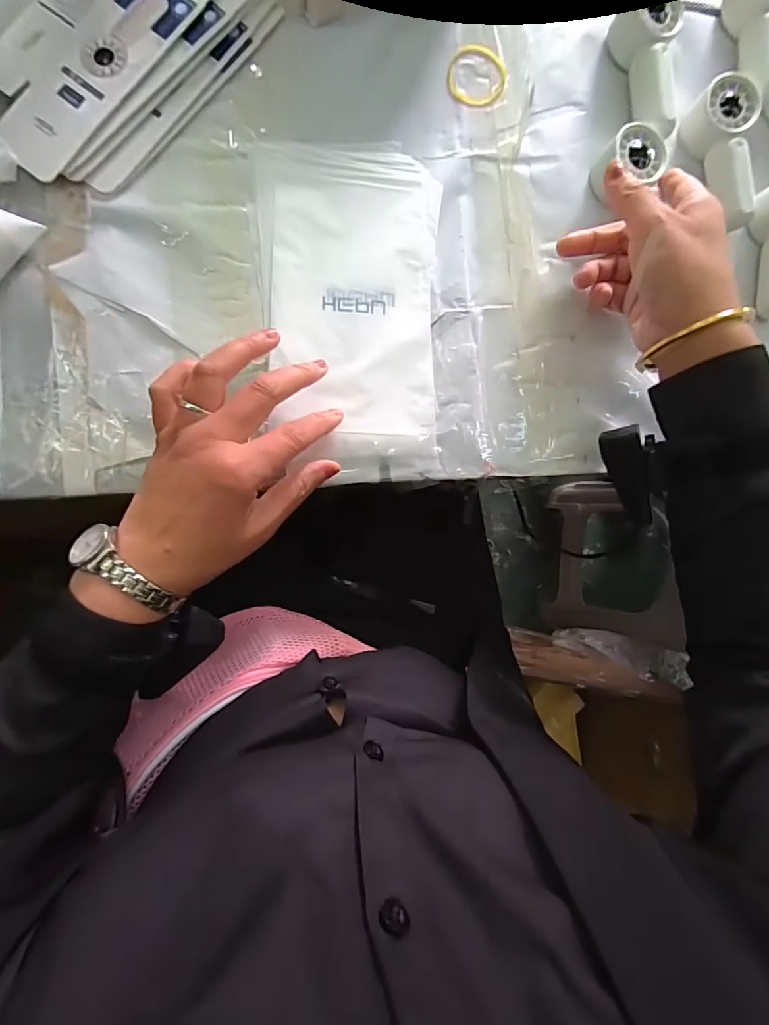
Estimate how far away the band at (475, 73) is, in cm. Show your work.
Edges: (476, 44), (476, 108)
Real size ≈ 5.1 cm
Apparent size = 108 - 44 = 64 px
Focal length ≈ 470 px
Depth = focal length * real size / apparent size = 470 * 5.1 / 64 = 37.5 cm
